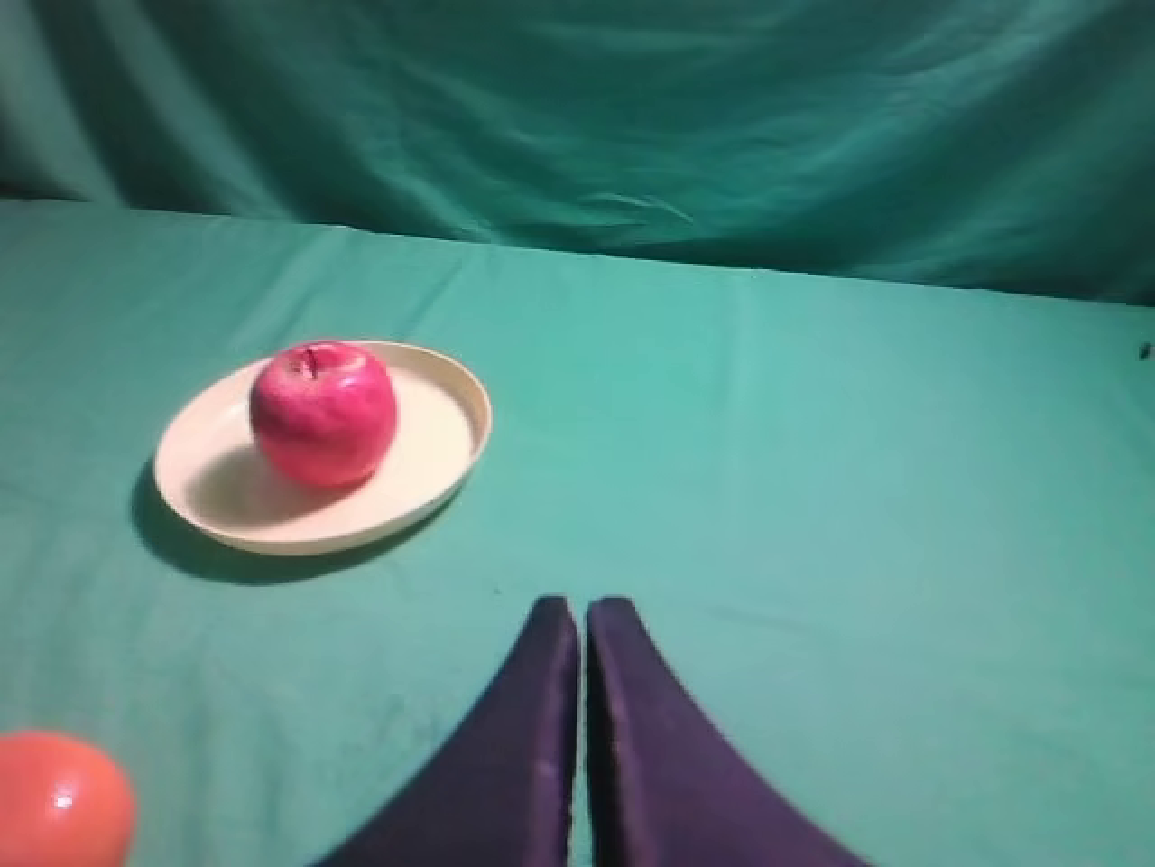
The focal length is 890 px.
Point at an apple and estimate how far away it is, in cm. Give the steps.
Position in the image: (323, 412)
Opposite edges: (324, 342), (324, 501)
Span in pixels = 501 - 342 = 159 px
Physical span: about 8.8 cm
Depth = focal length * physical span / span in pixels = 890 * 8.8 / 159 = 49.3 cm
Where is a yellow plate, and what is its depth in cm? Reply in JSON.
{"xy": [434, 452], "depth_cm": 52.3}
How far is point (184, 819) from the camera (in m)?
0.34
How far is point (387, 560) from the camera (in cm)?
45.4
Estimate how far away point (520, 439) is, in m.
0.54
